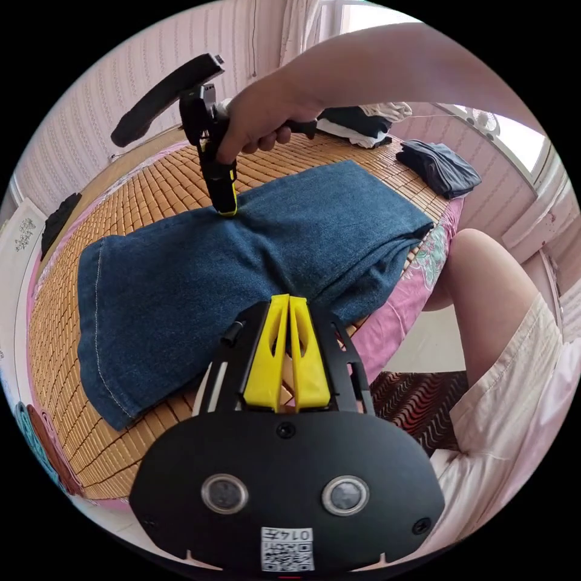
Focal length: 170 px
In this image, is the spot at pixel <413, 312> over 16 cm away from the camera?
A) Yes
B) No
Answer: A
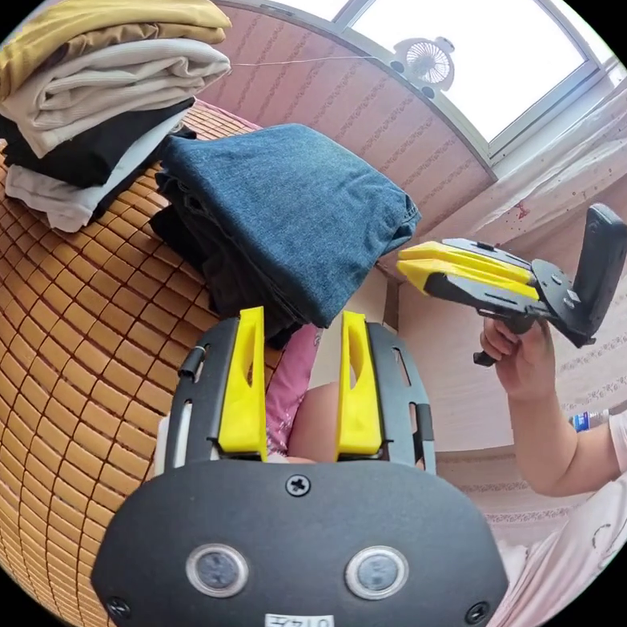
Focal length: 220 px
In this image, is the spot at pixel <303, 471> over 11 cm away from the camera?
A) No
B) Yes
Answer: A
